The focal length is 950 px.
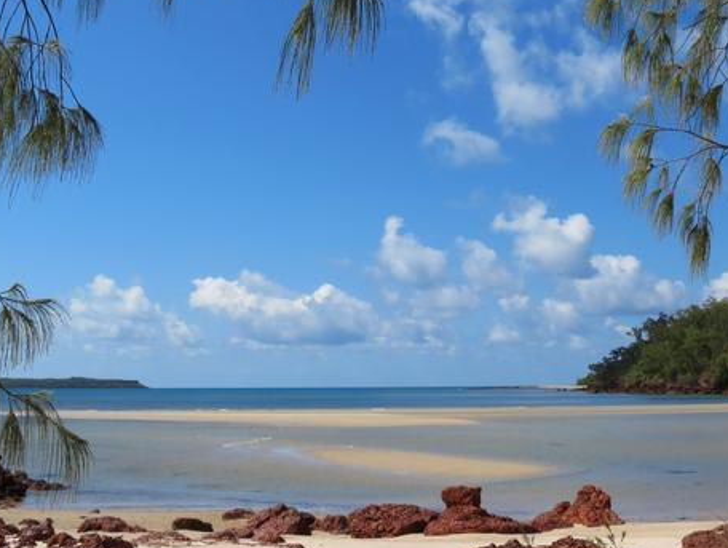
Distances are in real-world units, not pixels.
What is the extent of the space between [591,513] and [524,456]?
11648 mm

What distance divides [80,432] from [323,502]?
2045 centimetres

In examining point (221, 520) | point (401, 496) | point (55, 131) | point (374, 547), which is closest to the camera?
point (55, 131)

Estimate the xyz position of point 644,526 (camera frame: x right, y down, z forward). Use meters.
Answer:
(3.06, 2.76, 10.65)

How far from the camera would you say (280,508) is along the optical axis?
1038 centimetres

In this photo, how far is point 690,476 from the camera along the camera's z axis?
16721 mm

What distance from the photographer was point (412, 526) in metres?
10.3

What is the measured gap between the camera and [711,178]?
18.7 ft

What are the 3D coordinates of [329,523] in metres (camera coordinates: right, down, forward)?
(-0.38, 2.72, 10.45)

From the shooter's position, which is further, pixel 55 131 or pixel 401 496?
pixel 401 496

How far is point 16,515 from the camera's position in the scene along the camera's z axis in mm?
12265

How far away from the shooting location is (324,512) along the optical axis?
12.8 meters

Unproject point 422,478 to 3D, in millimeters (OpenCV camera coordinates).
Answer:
(1037, 3664, 17246)

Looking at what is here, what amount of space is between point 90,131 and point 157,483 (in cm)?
1377

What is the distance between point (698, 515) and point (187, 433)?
843 inches

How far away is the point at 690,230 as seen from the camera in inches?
227

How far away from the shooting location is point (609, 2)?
5.78 m

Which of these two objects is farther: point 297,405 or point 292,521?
point 297,405

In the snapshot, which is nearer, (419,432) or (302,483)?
(302,483)

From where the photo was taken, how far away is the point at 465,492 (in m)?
10.7

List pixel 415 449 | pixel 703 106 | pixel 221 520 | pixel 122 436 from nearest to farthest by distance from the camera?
pixel 703 106, pixel 221 520, pixel 415 449, pixel 122 436

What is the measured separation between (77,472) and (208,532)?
23.2ft

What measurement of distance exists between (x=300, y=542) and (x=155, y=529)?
7.72 feet
